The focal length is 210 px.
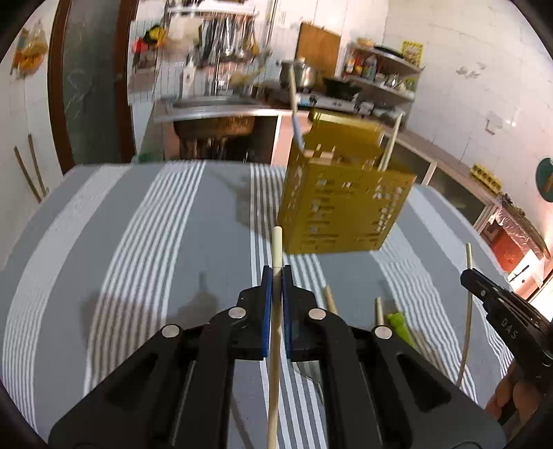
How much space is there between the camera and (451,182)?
1.064 meters

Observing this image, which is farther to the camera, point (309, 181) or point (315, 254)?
point (315, 254)

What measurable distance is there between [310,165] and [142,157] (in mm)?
1402

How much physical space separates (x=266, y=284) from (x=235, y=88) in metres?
1.523

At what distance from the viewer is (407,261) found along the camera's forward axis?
0.288 meters

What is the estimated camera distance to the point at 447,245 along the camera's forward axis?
0.330 m

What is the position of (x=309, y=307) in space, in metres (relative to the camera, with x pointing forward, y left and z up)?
(0.080, -0.014, -0.035)

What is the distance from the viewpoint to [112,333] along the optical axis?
144 mm

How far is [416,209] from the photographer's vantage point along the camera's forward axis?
413 mm

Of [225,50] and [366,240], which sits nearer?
[366,240]

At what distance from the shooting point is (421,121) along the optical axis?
152.8cm

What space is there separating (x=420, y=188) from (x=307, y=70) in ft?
3.369

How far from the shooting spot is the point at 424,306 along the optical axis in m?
0.224

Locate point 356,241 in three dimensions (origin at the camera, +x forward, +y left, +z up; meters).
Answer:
(0.281, -0.111, -0.031)

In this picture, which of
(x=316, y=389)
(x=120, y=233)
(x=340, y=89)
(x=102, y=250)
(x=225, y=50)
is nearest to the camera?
(x=316, y=389)

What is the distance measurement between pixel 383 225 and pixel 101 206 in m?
0.446

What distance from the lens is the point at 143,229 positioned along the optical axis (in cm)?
25.8
